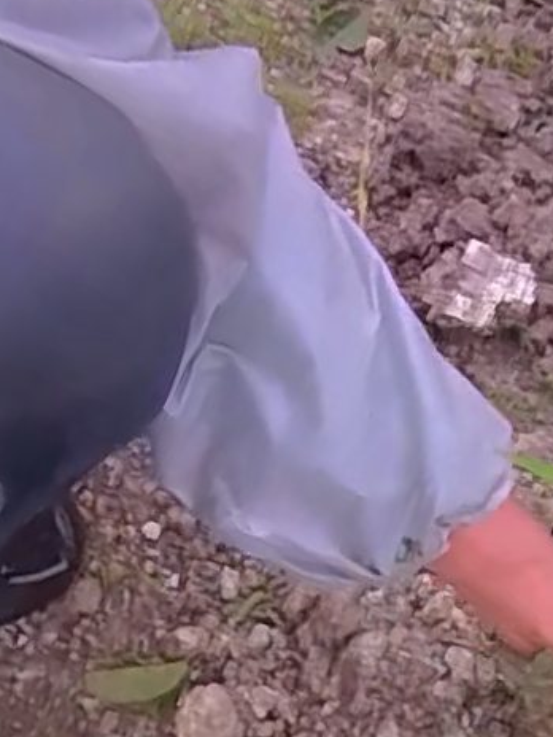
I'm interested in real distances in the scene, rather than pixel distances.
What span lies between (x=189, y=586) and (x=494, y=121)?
41.0 cm

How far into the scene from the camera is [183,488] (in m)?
0.37

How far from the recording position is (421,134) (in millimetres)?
664

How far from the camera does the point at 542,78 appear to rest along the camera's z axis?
70.7 cm

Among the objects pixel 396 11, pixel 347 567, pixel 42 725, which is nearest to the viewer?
pixel 347 567

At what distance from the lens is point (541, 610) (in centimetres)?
35.3

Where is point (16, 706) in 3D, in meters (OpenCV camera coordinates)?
(-0.156, 0.206, 0.545)

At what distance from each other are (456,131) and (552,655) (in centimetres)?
42.6

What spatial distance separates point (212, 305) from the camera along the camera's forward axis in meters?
0.32

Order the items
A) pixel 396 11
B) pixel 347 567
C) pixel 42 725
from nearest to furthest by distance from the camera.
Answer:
pixel 347 567 → pixel 42 725 → pixel 396 11

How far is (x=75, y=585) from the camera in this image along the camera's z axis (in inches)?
22.30

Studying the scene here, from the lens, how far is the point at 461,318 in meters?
0.58

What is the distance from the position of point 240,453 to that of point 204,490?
0.100ft

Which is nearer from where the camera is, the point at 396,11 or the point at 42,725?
the point at 42,725

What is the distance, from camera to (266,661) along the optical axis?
534 millimetres

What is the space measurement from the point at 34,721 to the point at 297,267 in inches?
13.99

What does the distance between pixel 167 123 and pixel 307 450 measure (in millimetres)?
126

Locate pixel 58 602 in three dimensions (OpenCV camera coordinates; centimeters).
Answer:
(-13.6, 14.8, 56.7)

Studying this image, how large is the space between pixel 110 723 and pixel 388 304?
0.33 m

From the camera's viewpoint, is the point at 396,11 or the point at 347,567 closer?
the point at 347,567

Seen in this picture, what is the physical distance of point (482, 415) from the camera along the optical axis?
0.35 meters

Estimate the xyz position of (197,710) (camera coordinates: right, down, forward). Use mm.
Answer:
(-45, 198, 508)
